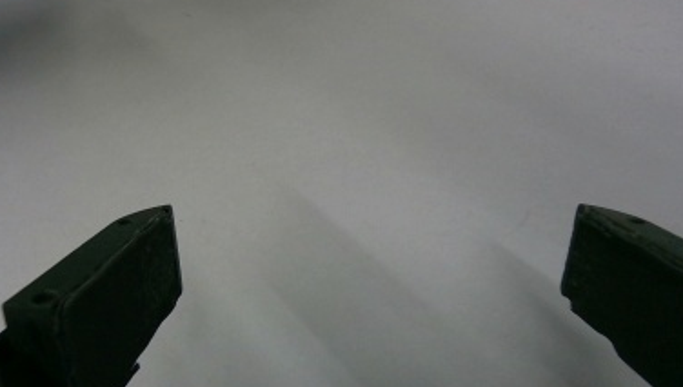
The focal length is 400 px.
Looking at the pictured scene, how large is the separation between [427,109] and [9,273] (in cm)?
16.5

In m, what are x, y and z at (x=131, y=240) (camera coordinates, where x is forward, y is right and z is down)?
(0.070, -0.037, 0.008)

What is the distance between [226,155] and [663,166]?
147 millimetres

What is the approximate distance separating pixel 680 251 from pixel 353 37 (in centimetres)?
14.0

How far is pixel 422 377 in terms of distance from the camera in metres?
0.106

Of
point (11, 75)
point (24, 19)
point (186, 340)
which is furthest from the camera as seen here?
point (24, 19)

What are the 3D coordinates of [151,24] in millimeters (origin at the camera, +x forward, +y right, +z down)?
(198, -97, -87)

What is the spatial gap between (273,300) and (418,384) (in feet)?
0.158

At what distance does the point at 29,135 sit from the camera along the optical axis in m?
0.174

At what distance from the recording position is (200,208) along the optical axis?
14.2 cm

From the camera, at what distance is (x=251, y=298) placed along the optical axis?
0.404ft

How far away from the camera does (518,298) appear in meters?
0.112

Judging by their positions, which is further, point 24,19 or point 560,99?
point 24,19

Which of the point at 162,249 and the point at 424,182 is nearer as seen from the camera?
the point at 162,249

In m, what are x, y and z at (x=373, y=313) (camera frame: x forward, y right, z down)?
(0.116, 0.009, 0.035)

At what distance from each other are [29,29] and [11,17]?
23mm

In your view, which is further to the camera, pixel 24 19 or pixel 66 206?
pixel 24 19

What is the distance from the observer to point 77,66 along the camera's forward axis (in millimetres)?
192

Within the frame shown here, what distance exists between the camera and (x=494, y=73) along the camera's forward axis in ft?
0.492

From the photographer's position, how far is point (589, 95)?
140 millimetres

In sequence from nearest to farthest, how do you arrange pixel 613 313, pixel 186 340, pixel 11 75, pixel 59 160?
pixel 613 313 → pixel 186 340 → pixel 59 160 → pixel 11 75

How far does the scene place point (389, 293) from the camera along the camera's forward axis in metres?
0.118

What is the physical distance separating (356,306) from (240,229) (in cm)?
4.8
